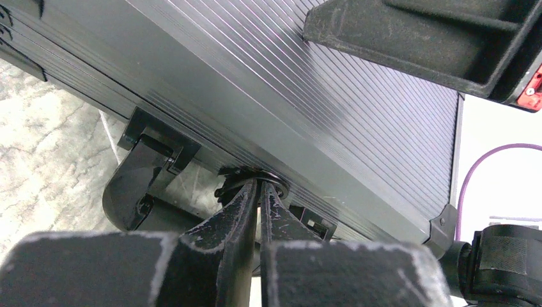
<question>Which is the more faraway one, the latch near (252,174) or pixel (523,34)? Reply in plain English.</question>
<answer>Ranking the latch near (252,174) and pixel (523,34) by depth, the farther comes out as the latch near (252,174).</answer>
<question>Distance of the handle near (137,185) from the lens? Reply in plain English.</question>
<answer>The distance from the camera to the handle near (137,185) comes out to 14 cm.</answer>
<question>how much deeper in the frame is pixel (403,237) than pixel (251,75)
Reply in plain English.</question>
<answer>Seen from the camera, pixel (403,237) lies further off than pixel (251,75) by about 7 cm.</answer>
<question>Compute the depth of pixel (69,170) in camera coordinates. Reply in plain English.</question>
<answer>Pixel (69,170) is at a depth of 15 cm.</answer>
